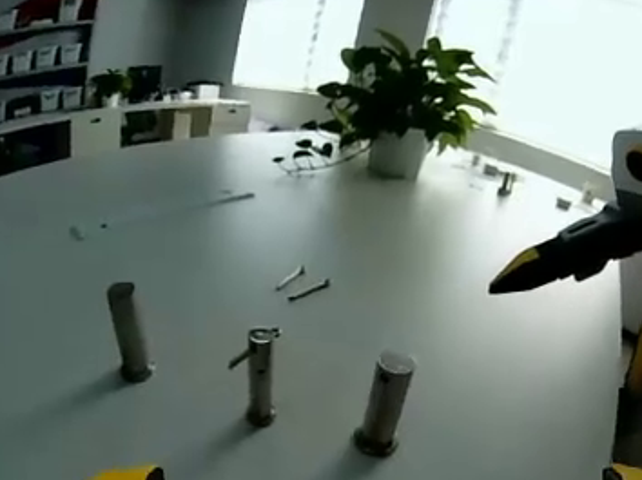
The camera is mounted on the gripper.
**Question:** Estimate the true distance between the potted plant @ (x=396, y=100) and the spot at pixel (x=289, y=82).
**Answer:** 3098 mm

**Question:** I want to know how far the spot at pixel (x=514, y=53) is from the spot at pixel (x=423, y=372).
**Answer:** 2603 mm

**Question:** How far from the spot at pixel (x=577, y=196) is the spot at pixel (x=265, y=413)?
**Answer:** 1707 mm

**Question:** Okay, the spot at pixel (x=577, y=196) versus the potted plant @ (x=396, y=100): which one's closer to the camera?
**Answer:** The potted plant @ (x=396, y=100)

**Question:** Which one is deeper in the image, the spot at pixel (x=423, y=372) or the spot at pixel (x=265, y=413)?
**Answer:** The spot at pixel (x=423, y=372)

